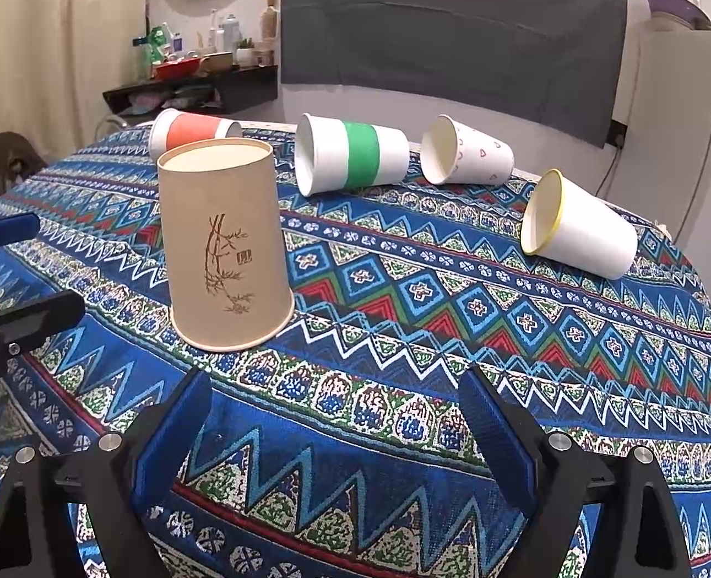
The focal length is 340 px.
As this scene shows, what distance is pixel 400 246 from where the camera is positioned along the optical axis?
244 millimetres

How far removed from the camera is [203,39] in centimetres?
96.4

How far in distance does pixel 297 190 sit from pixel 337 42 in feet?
3.108

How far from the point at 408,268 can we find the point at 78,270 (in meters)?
0.241

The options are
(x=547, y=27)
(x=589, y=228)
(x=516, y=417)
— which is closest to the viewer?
(x=516, y=417)

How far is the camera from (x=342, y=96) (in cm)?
102.6

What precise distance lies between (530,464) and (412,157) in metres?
0.400

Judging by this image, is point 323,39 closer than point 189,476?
No

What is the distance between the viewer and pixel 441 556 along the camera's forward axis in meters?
0.093

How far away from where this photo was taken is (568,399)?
14.8 centimetres

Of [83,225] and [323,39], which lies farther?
[323,39]

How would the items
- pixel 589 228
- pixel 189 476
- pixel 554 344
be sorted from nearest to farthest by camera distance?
pixel 189 476
pixel 554 344
pixel 589 228

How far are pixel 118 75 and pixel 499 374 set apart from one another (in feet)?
5.065

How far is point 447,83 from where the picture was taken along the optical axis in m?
0.897

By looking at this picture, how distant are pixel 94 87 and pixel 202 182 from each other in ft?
4.533

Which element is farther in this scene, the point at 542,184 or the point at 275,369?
the point at 542,184

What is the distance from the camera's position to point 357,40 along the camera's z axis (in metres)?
0.888

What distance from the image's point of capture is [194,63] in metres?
0.851

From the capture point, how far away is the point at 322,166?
0.253m

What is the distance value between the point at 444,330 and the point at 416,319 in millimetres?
17

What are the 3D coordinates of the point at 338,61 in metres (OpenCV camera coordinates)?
(-0.044, -0.761, 0.951)

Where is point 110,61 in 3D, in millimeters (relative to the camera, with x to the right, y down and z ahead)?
(-941, -892, 834)

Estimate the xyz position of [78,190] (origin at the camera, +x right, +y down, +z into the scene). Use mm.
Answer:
(-332, -118, 294)
